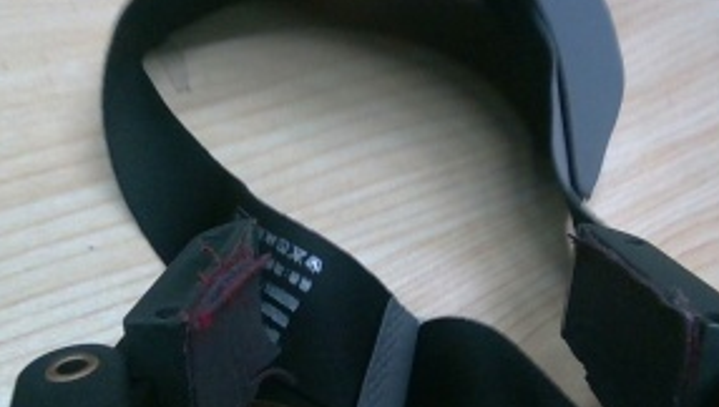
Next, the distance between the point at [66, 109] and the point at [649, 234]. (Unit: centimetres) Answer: 18.8cm
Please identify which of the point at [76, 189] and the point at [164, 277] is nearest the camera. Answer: the point at [164, 277]
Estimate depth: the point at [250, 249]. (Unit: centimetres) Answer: 10.0cm
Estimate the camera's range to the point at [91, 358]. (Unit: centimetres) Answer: 6.8cm
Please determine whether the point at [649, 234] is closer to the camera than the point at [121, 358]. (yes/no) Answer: no
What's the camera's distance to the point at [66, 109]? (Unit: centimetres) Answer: 18.4cm
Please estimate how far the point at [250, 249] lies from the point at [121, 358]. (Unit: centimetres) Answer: 3.5cm
